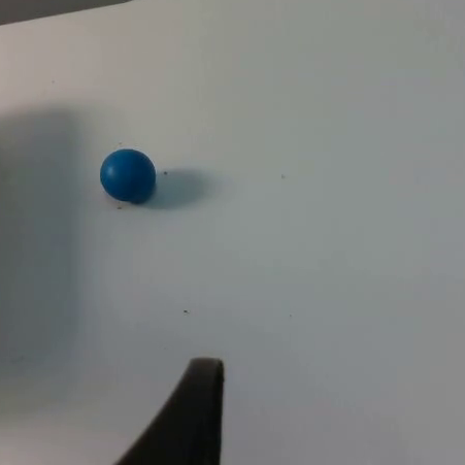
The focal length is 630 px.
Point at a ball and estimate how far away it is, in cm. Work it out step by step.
Location: (128, 175)
Edges: (101, 170), (155, 180)
Span in pixels = √((155 − 101)² + (180 − 170)²) = 55 px
Actual span ≈ 4.2 cm
Distance from the camera = focal length × actual span ÷ span in pixels = 630 × 4.2 ÷ 55 = 48.1 cm
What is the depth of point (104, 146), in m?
0.558
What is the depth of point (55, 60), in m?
0.649
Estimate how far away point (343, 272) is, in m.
0.445
